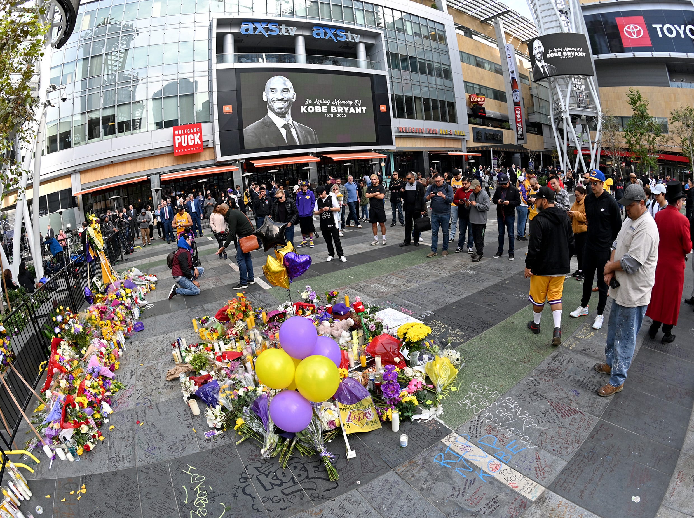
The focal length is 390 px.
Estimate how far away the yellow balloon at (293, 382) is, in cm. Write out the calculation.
Edges: (296, 358), (292, 390)
Physical size ≈ 30.5 cm
Size in the image = √((296 - 292)² + (390 - 358)²) = 32 px
Distance from the camera = focal length × physical size / size in the image = 390 × 30.5 / 32 = 371.7 cm
